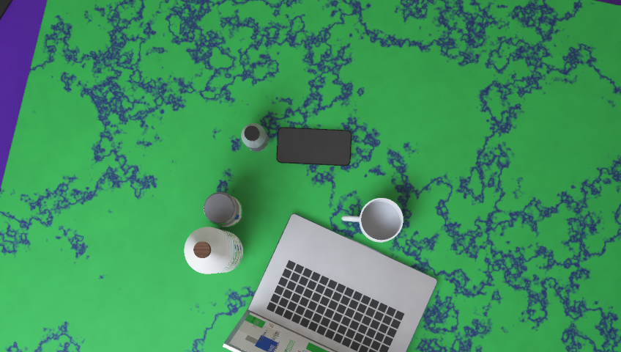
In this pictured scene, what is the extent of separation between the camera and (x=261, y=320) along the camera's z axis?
2.148 m

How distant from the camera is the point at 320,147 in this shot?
2.203 metres

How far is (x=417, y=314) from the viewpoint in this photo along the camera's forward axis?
7.099 feet

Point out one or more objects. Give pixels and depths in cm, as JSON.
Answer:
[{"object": "laptop", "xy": [332, 297], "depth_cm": 217.3}, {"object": "bottle", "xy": [213, 251], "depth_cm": 191.9}]

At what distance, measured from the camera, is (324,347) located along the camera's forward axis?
7.060 ft

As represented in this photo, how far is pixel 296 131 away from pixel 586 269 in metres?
0.667

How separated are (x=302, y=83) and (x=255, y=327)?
520mm

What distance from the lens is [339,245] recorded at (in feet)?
7.156

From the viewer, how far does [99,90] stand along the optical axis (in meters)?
2.238

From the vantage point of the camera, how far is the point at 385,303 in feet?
7.113

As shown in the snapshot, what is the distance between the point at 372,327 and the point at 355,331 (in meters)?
0.036

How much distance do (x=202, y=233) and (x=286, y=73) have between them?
0.452m

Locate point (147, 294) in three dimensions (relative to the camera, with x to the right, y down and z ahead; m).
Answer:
(-0.341, 0.248, 2.199)

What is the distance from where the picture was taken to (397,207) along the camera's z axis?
7.000 ft

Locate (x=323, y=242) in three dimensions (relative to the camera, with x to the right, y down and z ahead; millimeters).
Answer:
(27, 138, 2183)
